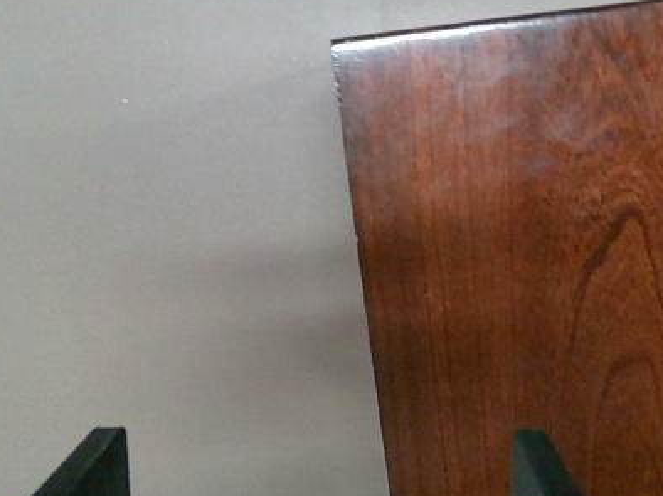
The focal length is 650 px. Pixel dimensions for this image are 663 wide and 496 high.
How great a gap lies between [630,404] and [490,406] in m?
0.084

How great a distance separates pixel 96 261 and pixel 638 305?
1.519 feet

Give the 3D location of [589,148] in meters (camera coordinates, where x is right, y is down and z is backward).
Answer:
(0.145, -0.056, -0.355)

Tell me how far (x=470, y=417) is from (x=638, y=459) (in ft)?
0.350

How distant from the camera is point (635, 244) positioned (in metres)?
0.366

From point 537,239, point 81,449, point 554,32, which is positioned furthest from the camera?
point 537,239

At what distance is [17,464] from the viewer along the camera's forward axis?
2.193ft

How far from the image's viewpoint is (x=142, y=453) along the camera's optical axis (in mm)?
656

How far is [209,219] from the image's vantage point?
0.598 m

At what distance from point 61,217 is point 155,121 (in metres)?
0.127

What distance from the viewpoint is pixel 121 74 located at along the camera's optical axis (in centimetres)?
57.2

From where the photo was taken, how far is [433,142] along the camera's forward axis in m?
0.360

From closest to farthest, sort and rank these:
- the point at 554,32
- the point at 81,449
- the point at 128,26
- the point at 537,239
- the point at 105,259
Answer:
the point at 81,449
the point at 554,32
the point at 537,239
the point at 128,26
the point at 105,259

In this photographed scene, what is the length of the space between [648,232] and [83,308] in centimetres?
49.3

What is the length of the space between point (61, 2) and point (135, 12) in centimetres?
6.5

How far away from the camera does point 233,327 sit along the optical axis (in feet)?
2.034

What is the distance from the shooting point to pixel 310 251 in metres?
0.598

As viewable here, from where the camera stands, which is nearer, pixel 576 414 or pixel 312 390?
pixel 576 414

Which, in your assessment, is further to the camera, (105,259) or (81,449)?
(105,259)

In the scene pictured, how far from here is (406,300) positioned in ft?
1.258

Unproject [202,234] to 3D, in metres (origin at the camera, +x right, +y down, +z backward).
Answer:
(-0.117, -0.013, -0.601)

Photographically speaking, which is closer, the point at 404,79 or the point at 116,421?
the point at 404,79

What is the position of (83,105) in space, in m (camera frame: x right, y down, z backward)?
(-0.220, -0.128, -0.581)
